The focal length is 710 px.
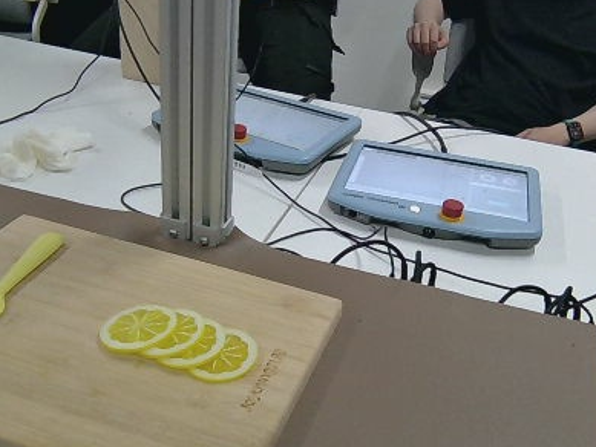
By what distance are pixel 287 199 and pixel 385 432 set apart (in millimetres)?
542

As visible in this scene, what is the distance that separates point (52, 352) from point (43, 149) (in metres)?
0.567

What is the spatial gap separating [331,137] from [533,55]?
0.808 metres

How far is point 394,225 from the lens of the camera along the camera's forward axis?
95.9 cm

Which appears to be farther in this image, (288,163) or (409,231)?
(288,163)

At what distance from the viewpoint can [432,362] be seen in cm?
58.6

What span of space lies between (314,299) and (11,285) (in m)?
0.253

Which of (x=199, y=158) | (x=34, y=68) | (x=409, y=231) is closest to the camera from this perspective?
(x=199, y=158)

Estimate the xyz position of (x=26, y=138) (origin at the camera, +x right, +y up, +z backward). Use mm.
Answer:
(-392, 123, -1054)

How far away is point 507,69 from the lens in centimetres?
171.1

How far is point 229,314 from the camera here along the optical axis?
595 millimetres

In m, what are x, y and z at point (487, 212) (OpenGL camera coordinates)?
(0.263, 0.016, -0.966)

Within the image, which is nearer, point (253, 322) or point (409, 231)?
point (253, 322)

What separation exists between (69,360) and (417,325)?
290 millimetres

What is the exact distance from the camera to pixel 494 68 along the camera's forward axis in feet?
5.689

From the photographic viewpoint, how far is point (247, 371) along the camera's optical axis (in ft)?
1.760

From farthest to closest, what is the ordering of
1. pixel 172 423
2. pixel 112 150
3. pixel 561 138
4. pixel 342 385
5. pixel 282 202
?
1. pixel 561 138
2. pixel 112 150
3. pixel 282 202
4. pixel 342 385
5. pixel 172 423

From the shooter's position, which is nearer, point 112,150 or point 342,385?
point 342,385

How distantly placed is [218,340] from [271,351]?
4.3 centimetres

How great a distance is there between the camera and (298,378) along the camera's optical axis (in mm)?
536

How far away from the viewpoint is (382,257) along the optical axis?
35.55 inches

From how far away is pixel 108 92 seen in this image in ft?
4.309

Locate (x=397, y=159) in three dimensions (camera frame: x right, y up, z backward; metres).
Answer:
(0.155, 0.099, -1.094)
